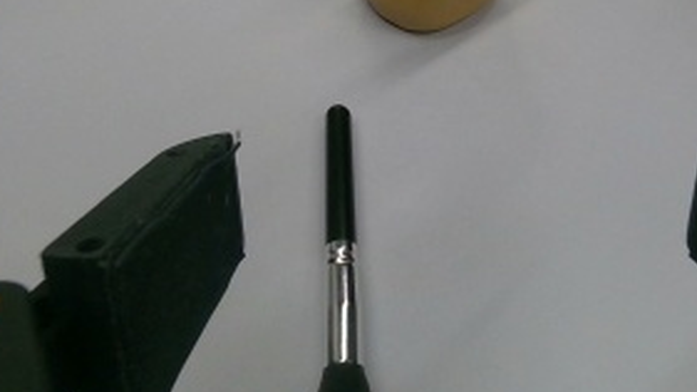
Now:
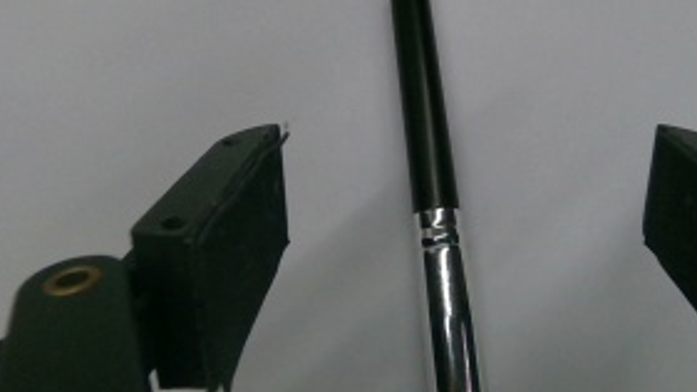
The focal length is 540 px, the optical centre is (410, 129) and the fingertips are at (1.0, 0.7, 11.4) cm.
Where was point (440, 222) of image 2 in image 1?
[343, 251]
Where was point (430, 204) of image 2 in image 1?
[336, 236]
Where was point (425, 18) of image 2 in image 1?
[346, 133]
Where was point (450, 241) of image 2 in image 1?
[348, 263]
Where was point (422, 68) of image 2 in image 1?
[340, 161]
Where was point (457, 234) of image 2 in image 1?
[353, 258]
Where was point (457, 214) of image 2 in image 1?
[354, 247]
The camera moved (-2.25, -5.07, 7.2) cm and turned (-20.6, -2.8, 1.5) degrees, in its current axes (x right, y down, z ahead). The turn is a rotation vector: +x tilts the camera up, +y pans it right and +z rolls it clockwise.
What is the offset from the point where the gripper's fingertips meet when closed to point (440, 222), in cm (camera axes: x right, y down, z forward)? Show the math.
Same point in image 1: (343, 251)
Lens distortion: small
Corrected for the turn = (343, 251) rotated by (20.6, 2.8, -1.5) degrees = (371, 56)
Disparity in y = 56 - 222 = -166 px
Pixels from centre = 56 - 129 = -73 px
Depth = (focal length · move down - pixels from centre · move ahead) / disparity = (540 · (-5.07) - (-73) · 7.2) / (-166) = (-2737.8 - (-525.6)) / (-166) = -2212.2 / (-166) = 13.3 cm
Right of the camera = (x - centre x) · depth / focal length = (440 - 410) · 13.3 / 540 = 0.7 cm
Down from the camera = (y - centre y) · depth / focal length = (222 - 129) · 13.3 / 540 = 2.3 cm
Offset = (right, down, depth) - fingertips = (0.7, 2.3, 13.3) - (1.0, 0.7, 11.4) = (-0.3, 1.6, 1.9) cm
Between the fingers? no
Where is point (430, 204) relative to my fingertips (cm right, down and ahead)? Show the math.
Same point in image 1: (336, 236)
Lens distortion: small
Corrected for the turn = (336, 236) rotated by (20.6, 2.8, -1.5) degrees = (364, 41)
Disparity in y = 41 - 204 = -163 px
Pixels from centre = 41 - 129 = -88 px
Depth = (focal length · move down - pixels from centre · move ahead) / disparity = (540 · (-5.07) - (-88) · 7.2) / (-163) = (-2737.8 - (-633.6)) / (-163) = -2104.2 / (-163) = 12.9 cm
Right of the camera = (x - centre x) · depth / focal length = (430 - 410) · 12.9 / 540 = 0.5 cm
Down from the camera = (y - centre y) · depth / focal length = (204 - 129) · 12.9 / 540 = 1.8 cm
Offset = (right, down, depth) - fingertips = (0.5, 1.8, 12.9) - (1.0, 0.7, 11.4) = (-0.5, 1.1, 1.5) cm
Between the fingers? maybe
